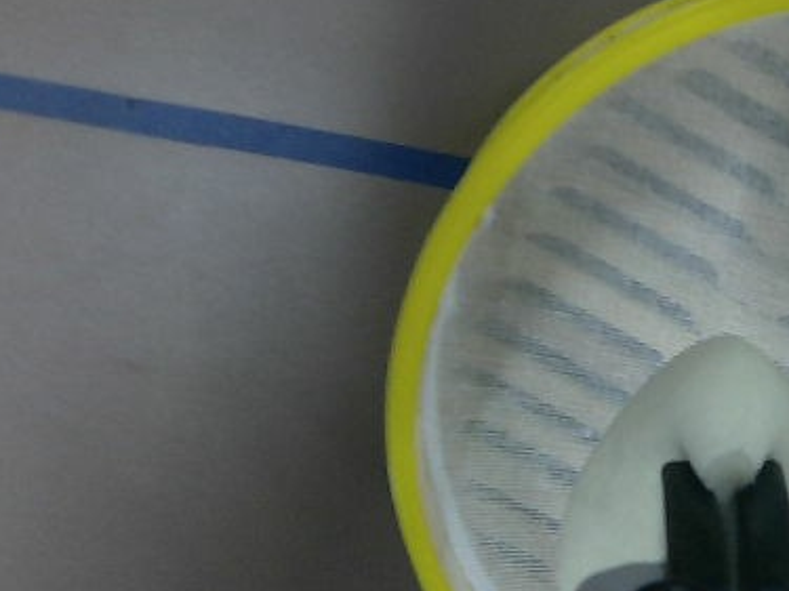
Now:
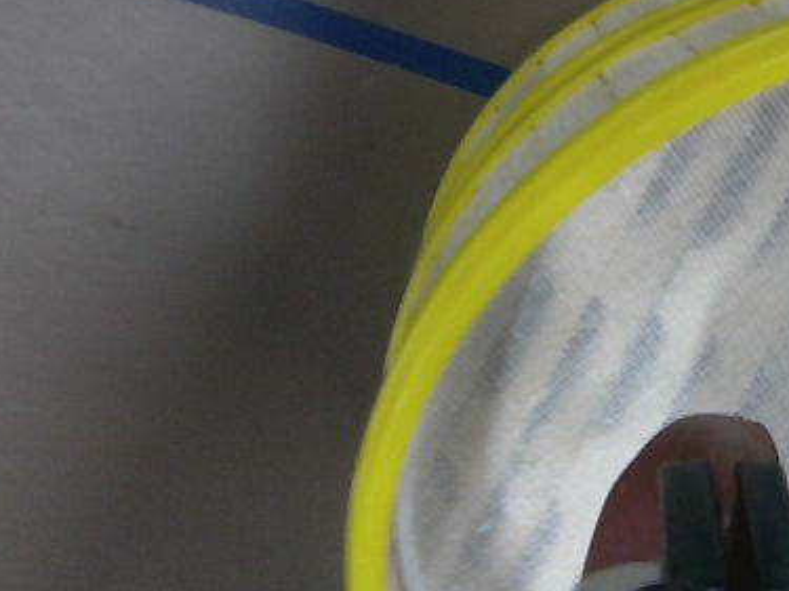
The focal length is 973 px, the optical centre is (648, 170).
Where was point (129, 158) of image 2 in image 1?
[138, 300]
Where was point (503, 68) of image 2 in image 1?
hidden
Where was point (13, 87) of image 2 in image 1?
[23, 244]
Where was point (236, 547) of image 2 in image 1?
out of view
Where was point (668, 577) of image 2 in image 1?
on the gripper
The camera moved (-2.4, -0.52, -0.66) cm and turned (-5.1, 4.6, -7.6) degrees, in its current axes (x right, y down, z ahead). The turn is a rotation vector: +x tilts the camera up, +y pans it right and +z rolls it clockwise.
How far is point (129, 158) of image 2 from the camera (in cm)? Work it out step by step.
In image 1: (138, 300)
Lens distortion: small
Without the rotation = (138, 300) rotated by (5.1, -4.6, 7.6) degrees = (29, 140)
Shift in x = 29 − 129 = -100 px
Pixels from centre = 29 − 648 = -619 px
Depth = (focal length × move right − pixels from centre × move ahead) / shift = (973 × (-2.4) − (-619) × (-0.66)) / (-100) = (-2335.2 − 408.54) / (-100) = -2743.74 / (-100) = 27.4 cm
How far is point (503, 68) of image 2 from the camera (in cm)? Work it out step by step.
In image 1: hidden, so can't triangulate
Depth by eye ≈ 27.9 cm
